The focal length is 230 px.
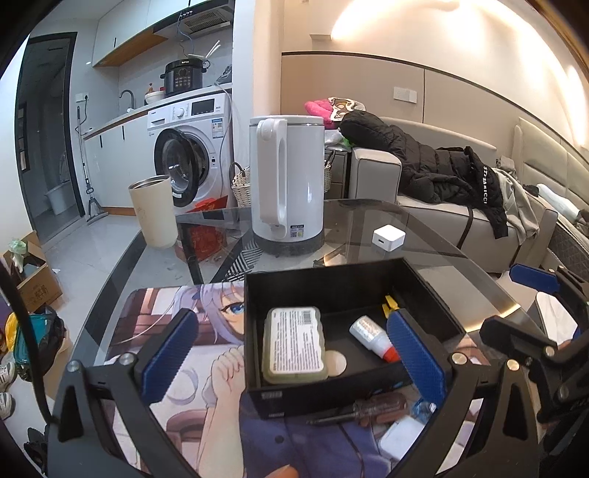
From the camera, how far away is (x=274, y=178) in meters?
0.303

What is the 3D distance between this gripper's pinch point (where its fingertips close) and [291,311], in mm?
90

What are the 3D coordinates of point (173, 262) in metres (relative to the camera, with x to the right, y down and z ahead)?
(-0.206, 0.031, 0.348)

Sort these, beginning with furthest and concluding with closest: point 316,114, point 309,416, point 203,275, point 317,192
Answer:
point 316,114, point 317,192, point 203,275, point 309,416

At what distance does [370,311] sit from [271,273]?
0.441ft

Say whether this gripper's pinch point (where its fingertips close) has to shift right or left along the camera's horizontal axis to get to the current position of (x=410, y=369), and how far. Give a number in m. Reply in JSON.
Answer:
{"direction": "right", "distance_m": 0.051}

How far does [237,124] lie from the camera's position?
3.413 ft

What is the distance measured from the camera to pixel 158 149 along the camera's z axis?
1.102m

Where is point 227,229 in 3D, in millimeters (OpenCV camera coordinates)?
(-134, -30, 449)

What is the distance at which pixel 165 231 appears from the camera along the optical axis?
0.371m

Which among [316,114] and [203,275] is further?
[316,114]

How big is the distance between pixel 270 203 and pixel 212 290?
5.81 inches

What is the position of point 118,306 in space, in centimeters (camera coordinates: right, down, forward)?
(-25.7, 9.1, 24.9)

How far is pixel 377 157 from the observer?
841 millimetres

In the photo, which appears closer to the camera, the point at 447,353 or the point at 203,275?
the point at 447,353

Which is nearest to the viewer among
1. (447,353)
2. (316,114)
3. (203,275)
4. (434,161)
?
(447,353)

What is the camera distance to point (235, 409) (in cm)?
15.6

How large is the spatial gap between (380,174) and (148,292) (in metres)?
0.843

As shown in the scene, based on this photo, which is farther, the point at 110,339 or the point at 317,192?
the point at 317,192

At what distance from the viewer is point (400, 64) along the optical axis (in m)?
1.063

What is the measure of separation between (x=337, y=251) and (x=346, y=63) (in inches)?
59.20

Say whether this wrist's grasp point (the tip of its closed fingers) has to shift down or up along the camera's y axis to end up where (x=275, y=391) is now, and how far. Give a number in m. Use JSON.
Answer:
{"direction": "down", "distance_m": 0.054}

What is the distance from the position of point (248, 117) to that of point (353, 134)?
54.3 centimetres

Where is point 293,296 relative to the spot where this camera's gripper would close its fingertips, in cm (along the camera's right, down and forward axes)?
(0.1, 1.9, 10.0)

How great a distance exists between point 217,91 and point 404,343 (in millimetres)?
1329

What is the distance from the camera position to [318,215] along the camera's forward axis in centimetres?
42.7

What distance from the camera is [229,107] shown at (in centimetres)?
100.3
